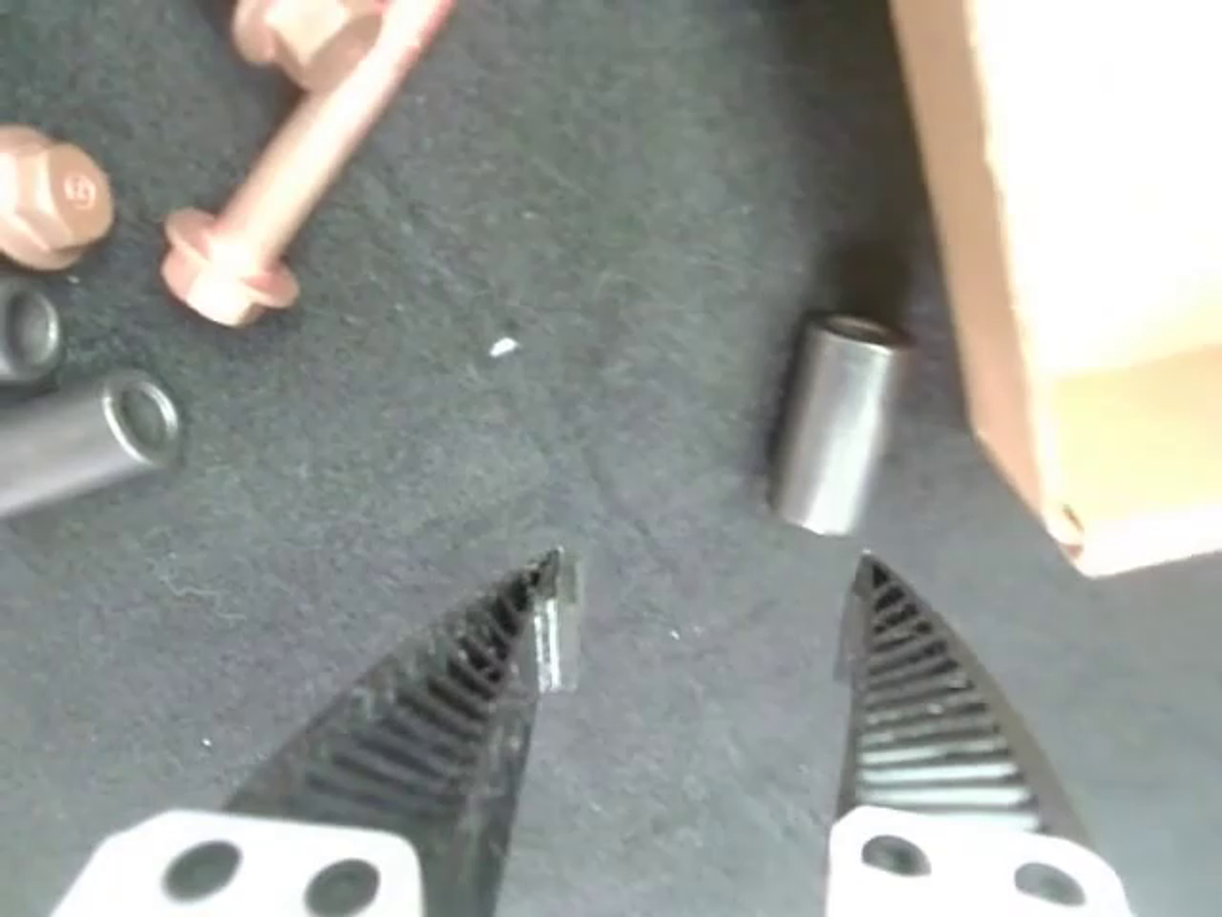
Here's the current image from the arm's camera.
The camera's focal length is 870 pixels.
To pick up the grey sleeve, how wide is it across? No need to be exact. Use a full sentence. Answer: In reality, the grey sleeve is 2cm wide.
What is the longest dimension of the grey sleeve? No need to be exact. Use a full sentence. Answer: Lengthwise, the grey sleeve comes in at around 4cm.
I'm wondering how far the grey sleeve at column 839, row 426 is from the cardboard box at column 1070, row 230. No need to be exact. Use a full sentence. Answer: The vector from the cardboard box to the grey sleeve has a length of 5cm.
